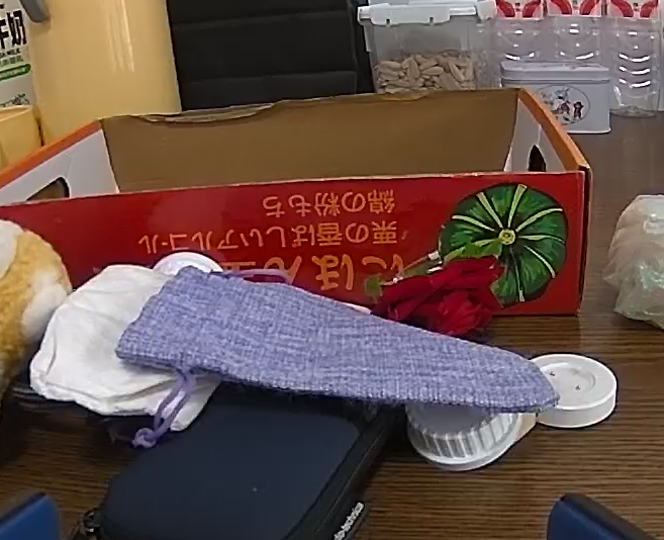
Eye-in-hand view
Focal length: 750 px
### is the camera less than 6.6 inches away from pixel [187, 330]
Options: Yes | No
No

### is the camera less than 6 inches away from pixel [78, 452]
Options: No | Yes
No

### is the camera less than 20 inches away from pixel [568, 343]
Options: Yes | No
Yes

### is the camera less than 6 inches away from pixel [442, 366]
Options: Yes | No
No

### is the camera less than 4 inches away from pixel [210, 515]
Options: No | Yes
No

### is the camera less than 20 inches away from pixel [5, 419]
Options: No | Yes
Yes

### camera to pixel [34, 275] distance pls
Options: 16.9 inches | 7.1 inches | 10.9 inches
10.9 inches

### Not the pixel distance, the real one: how far is pixel [187, 330] from pixel [210, 515]?
Options: 2.7 inches | 1.5 inches
2.7 inches

